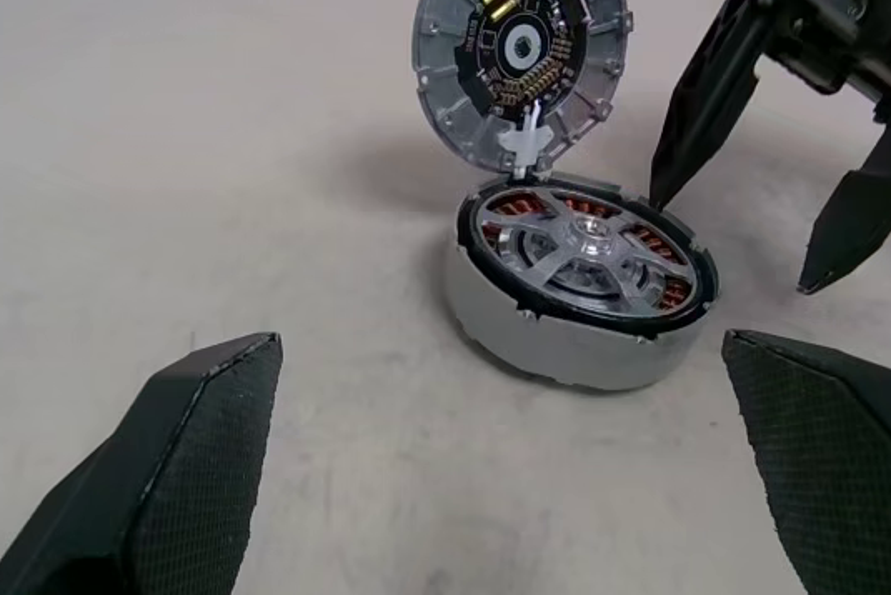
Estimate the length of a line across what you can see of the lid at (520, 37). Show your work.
Actual size ≈ 7.3 cm
Endpoints: (419, 7), (622, 68)
Size in the image = √((622 - 419)² + (68 - 7)²) = 212 px
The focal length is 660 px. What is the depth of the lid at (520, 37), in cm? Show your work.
Distance = focal length · actual size / size in the image = 660 · 7.3 / 212 = 22.7 cm
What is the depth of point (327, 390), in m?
0.194
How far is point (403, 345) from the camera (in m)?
0.213
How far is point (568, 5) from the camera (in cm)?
21.8
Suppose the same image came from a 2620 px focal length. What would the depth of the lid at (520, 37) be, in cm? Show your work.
Distance = focal length · actual size / size in the image = 2620 · 7.3 / 212 = 90.2 cm
